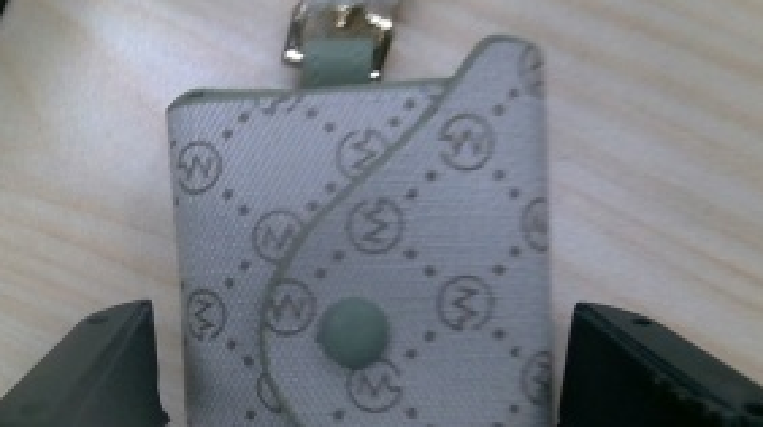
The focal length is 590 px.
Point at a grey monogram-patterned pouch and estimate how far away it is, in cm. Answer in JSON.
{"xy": [361, 204], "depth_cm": 8.6}
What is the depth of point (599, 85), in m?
0.108
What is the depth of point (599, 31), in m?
0.107
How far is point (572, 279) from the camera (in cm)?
11.1
